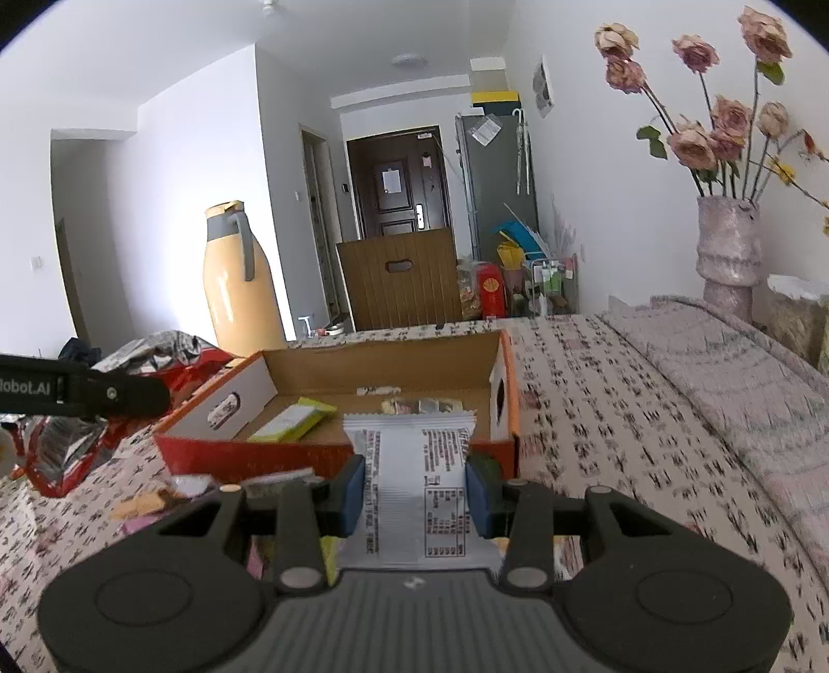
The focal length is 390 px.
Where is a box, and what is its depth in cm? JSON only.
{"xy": [401, 281], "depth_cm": 127.1}
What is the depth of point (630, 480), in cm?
27.1
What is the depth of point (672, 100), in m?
0.63
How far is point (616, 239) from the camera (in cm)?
129.9
